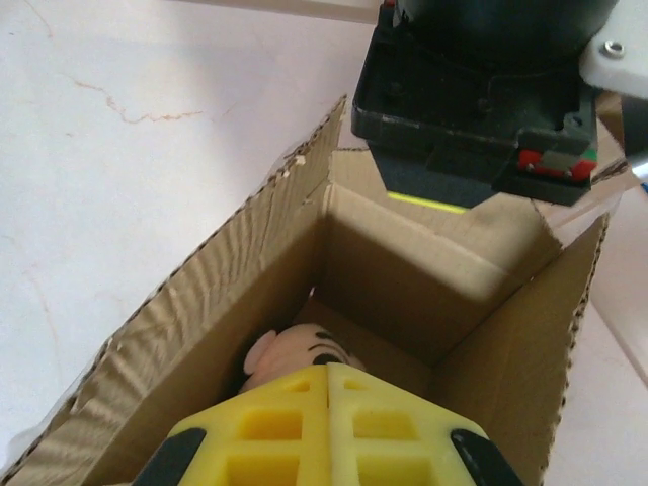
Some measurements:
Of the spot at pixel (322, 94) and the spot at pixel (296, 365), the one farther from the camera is the spot at pixel (322, 94).
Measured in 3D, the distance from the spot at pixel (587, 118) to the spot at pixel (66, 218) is 14.9 inches.
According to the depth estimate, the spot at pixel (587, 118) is 3.8 inches from the camera.
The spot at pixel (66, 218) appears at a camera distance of 13.5 inches.
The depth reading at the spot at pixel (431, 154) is 4.2 inches.
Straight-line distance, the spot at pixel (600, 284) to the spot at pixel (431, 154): 24.8 inches.
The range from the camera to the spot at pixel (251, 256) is 7.3 inches.
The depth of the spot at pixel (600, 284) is 23.4 inches.
